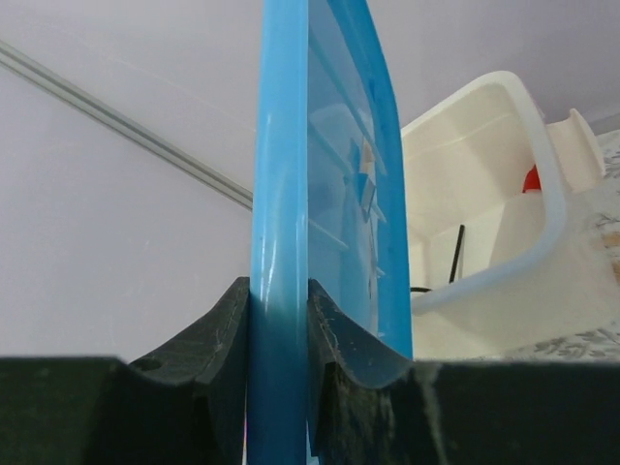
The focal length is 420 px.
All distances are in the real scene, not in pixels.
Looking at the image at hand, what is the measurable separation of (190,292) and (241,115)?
0.389 metres

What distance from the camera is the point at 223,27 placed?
548 mm

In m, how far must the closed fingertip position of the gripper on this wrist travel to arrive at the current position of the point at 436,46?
0.443

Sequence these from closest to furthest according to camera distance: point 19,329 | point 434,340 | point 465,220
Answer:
point 434,340 < point 465,220 < point 19,329

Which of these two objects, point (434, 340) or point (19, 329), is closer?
point (434, 340)

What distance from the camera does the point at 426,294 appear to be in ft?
1.171

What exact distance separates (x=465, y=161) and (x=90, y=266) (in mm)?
660

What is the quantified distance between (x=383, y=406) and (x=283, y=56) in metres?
0.124

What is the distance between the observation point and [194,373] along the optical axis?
0.219 ft

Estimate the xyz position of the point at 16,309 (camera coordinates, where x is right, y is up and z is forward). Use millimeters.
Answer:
(-499, -131, 672)

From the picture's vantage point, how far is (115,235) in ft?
2.599

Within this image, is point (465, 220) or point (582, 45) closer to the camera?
point (582, 45)

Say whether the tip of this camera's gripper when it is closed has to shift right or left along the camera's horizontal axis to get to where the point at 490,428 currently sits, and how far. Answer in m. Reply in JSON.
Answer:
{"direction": "right", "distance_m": 0.025}

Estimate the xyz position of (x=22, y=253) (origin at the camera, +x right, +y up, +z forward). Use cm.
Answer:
(-50.0, -3.6, 69.0)

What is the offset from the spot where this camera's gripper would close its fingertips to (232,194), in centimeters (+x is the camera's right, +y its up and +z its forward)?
(-16.7, 10.8, 80.8)

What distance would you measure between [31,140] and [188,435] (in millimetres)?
852

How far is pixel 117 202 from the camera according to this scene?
2.640ft

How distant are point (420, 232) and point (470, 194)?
0.091 meters

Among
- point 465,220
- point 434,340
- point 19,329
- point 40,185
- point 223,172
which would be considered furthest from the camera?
point 223,172

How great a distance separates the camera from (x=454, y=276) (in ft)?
1.864

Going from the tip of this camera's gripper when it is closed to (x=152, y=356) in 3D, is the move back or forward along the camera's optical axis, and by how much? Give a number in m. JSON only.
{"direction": "back", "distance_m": 0.071}

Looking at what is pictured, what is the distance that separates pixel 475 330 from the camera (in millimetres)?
412

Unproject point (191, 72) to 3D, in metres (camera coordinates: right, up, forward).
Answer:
(-0.185, 0.250, 0.642)

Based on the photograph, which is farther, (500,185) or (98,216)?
(98,216)

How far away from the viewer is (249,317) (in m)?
0.121

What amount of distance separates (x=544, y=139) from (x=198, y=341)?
0.343 m

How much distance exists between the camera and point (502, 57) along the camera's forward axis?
484 mm
